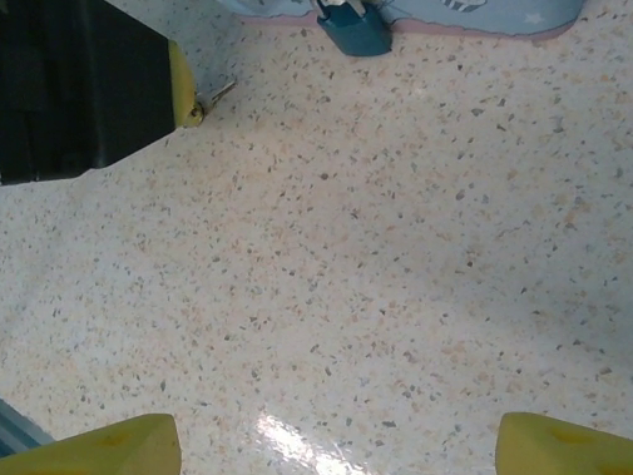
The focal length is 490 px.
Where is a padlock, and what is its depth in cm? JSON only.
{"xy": [354, 24], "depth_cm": 19.6}
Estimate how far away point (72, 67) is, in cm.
17.0
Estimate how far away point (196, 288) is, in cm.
25.2
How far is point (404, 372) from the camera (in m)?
0.20
